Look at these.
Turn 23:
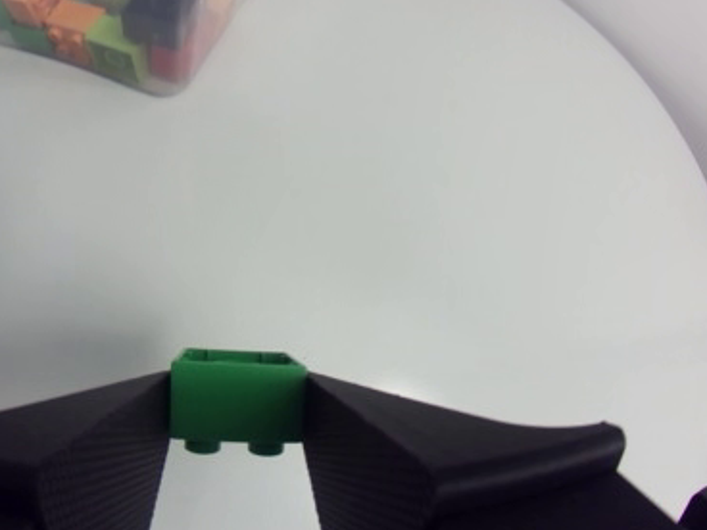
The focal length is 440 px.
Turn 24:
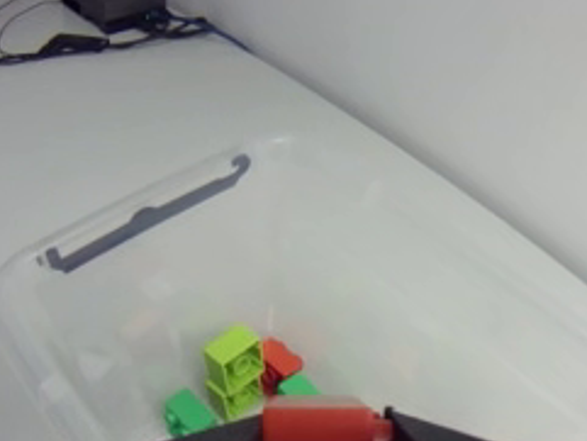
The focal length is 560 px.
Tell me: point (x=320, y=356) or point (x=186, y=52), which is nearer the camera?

point (x=320, y=356)

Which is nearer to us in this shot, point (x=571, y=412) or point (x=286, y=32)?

point (x=571, y=412)

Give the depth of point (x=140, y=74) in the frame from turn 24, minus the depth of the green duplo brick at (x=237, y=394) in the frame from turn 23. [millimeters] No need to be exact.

648

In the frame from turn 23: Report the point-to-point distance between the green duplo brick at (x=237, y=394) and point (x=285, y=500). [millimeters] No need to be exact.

122

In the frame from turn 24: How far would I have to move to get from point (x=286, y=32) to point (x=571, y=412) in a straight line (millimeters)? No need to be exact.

640

